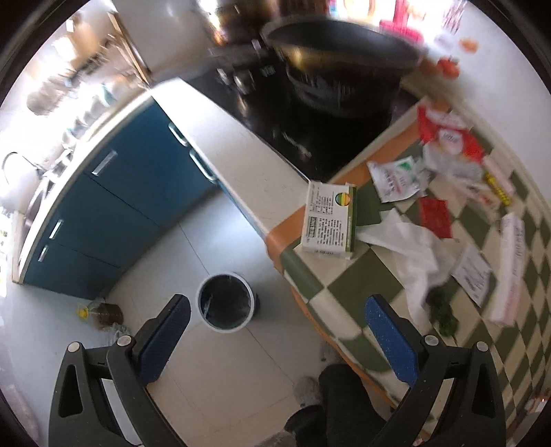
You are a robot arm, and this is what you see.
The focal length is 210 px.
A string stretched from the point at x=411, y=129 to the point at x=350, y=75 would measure 0.184 metres.
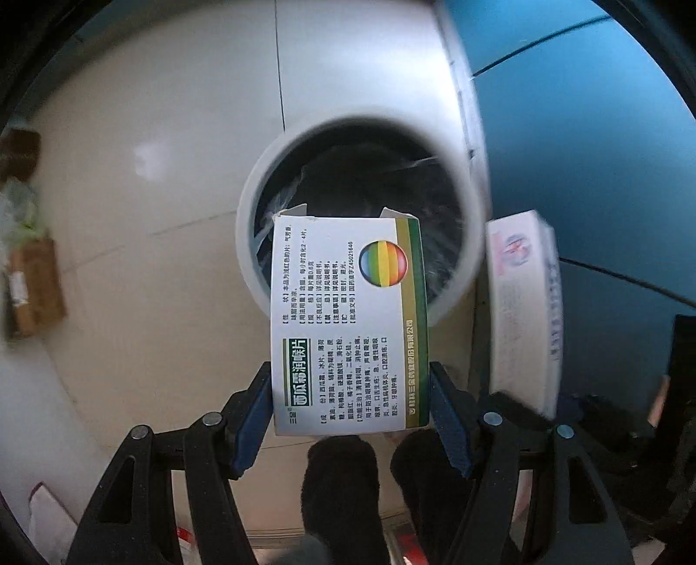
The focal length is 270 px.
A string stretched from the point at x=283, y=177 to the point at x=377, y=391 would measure 0.230 metres.
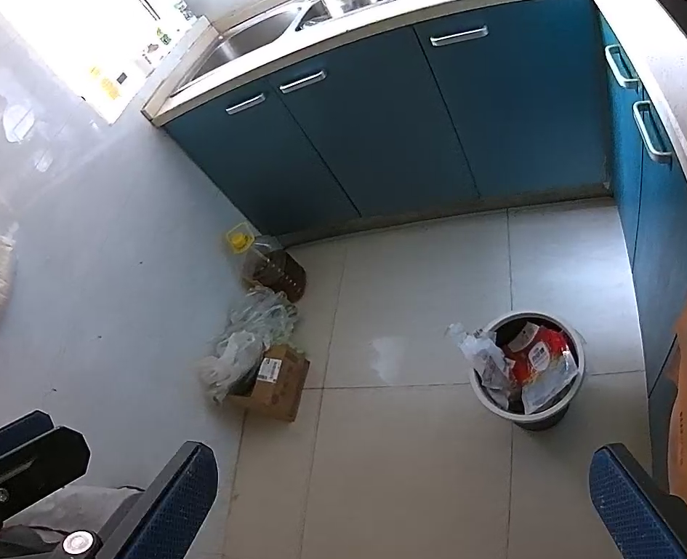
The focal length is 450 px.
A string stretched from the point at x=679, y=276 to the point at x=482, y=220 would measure 0.934 metres.
